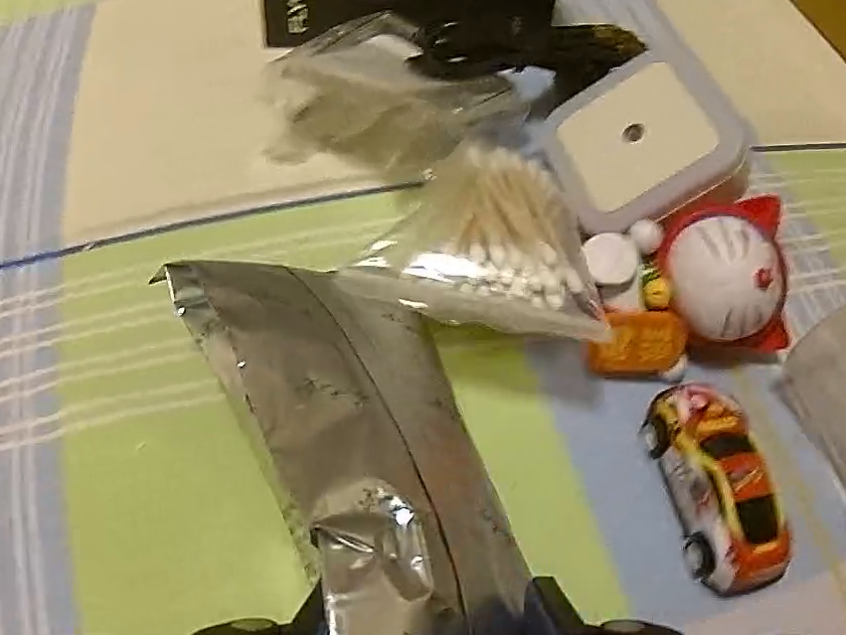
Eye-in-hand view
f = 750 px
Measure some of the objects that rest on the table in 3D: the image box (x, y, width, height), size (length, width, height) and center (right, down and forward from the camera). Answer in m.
1. toy car: [641, 382, 150, 213], [0.063, 0.027, 0.023], [0.084, 0.049, 0.203] m

